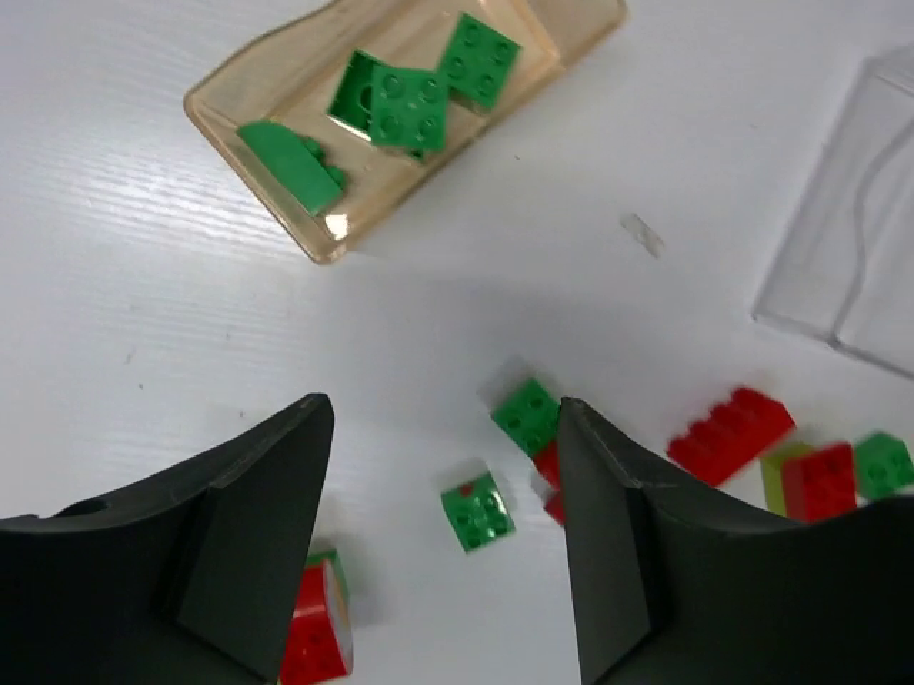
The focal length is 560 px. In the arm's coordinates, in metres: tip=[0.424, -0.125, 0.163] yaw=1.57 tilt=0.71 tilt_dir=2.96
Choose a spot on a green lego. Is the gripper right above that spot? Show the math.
Green lego: at (293, 157)
Where the gripper would land: (403, 325)
Gap right in the image: about -0.049 m
Gap up in the image: about 0.080 m
Image right, in the arm's axes = (cos(yaw), sin(yaw)) = (cos(1.57), sin(1.57)) = (0.001, 1.000)
Image up, in the arm's axes = (-sin(yaw), cos(yaw)) = (-1.000, 0.001)
Move = gap right * image right + gap up * image up = -0.049 * (0.001, 1.000) + 0.080 * (-1.000, 0.001) = (-0.080, -0.049) m
New position = tip + move = (0.424, -0.125) + (-0.080, -0.049) = (0.344, -0.174) m
Distance to move = sqrt((-0.080)^2 + (-0.049)^2) = 0.094 m
Lined up (within 0.02 m)? 0.094 >= 0.02, so no
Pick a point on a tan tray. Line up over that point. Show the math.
Tan tray: at (280, 79)
Where the gripper would land: (403, 325)
Gap right in the image: about -0.058 m
Gap up in the image: about 0.121 m
Image right, in the arm's axes = (cos(yaw), sin(yaw)) = (cos(1.57), sin(1.57)) = (0.001, 1.000)
Image up, in the arm's axes = (-sin(yaw), cos(yaw)) = (-1.000, 0.001)
Move = gap right * image right + gap up * image up = -0.058 * (0.001, 1.000) + 0.121 * (-1.000, 0.001) = (-0.121, -0.058) m
New position = tip + move = (0.424, -0.125) + (-0.121, -0.058) = (0.303, -0.183) m
Distance to move = sqrt((-0.121)^2 + (-0.058)^2) = 0.134 m
Already lined up (within 0.02 m)? 0.134 >= 0.02, so no
